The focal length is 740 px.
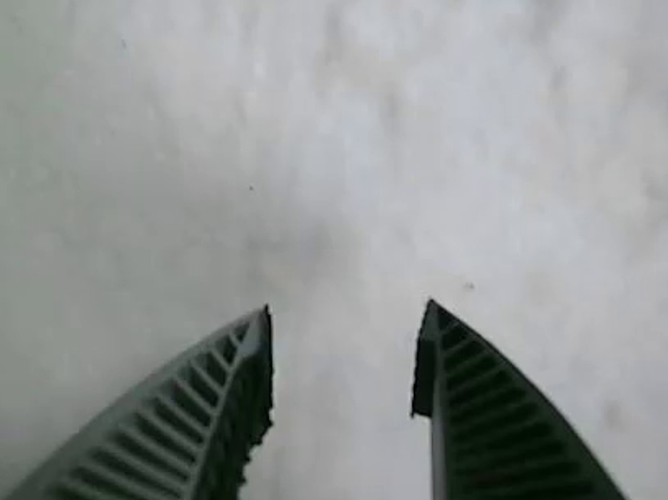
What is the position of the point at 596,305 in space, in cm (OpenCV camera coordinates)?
(5.1, 1.1, 14.7)

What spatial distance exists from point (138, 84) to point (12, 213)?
42 millimetres

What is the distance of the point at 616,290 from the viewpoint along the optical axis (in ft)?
0.478

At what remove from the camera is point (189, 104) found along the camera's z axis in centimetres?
15.5

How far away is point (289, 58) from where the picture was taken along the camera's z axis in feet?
0.494

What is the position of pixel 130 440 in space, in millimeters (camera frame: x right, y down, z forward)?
(-26, 24, 97)

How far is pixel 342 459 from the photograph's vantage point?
6.28 inches

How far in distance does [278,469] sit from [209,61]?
0.088m

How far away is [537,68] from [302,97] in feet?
0.154

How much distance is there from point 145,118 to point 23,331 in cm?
5.7

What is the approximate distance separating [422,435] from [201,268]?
58mm

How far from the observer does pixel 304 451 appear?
6.33 inches

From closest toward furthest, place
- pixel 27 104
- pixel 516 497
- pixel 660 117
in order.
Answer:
pixel 516 497 < pixel 660 117 < pixel 27 104

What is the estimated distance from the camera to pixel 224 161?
0.156 metres

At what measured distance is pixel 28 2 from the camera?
0.159 meters

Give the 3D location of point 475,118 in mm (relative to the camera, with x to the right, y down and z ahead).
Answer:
(28, -26, 146)

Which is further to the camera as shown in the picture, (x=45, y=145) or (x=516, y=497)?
(x=45, y=145)

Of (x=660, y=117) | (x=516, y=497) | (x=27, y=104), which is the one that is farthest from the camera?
(x=27, y=104)

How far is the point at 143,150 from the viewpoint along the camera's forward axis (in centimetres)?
15.9

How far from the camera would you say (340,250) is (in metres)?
0.154

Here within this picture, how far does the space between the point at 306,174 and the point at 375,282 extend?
0.027m

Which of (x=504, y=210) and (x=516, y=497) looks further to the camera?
(x=504, y=210)
